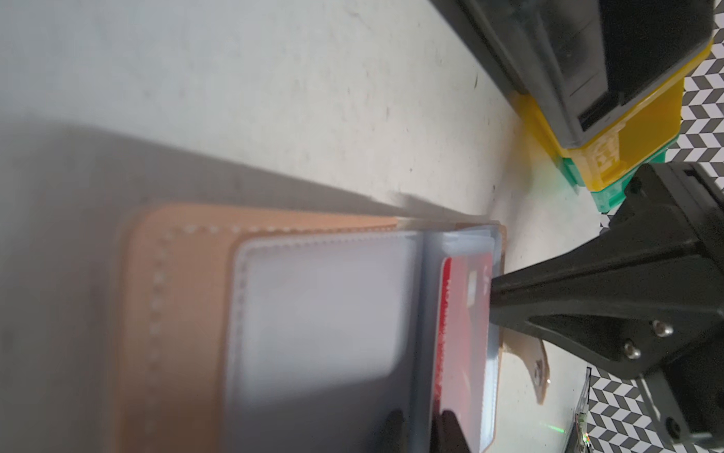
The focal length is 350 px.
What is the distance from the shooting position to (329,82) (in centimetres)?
7.1

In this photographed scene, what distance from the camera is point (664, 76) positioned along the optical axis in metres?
0.140

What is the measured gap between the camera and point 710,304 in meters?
0.101

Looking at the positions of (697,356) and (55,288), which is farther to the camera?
(697,356)

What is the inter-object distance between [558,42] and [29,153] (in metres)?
0.111

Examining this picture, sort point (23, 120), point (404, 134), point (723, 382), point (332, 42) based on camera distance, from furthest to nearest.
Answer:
point (723, 382) > point (404, 134) > point (332, 42) > point (23, 120)

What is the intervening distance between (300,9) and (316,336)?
58mm

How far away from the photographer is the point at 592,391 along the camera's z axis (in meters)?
0.706

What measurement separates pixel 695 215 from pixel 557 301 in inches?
2.51

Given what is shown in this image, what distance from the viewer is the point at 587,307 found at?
4.74 inches

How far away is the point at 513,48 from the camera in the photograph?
8.6 cm

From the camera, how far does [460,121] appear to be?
12.1 cm

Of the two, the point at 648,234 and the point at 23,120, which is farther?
the point at 648,234

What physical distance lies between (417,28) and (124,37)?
0.232 ft

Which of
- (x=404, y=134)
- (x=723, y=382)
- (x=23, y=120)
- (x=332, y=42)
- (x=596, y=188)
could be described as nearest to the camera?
(x=23, y=120)

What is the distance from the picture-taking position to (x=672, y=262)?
113 mm

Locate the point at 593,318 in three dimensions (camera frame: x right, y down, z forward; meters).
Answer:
(0.100, 0.037, 0.139)

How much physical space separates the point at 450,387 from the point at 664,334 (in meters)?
0.088

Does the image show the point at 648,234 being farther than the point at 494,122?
No

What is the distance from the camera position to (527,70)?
95 millimetres

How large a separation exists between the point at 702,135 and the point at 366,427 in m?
0.856

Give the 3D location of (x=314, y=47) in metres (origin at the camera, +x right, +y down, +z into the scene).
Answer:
(-0.008, -0.032, 0.066)

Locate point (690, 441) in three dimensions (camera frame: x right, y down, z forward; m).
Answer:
(0.130, 0.080, 0.123)
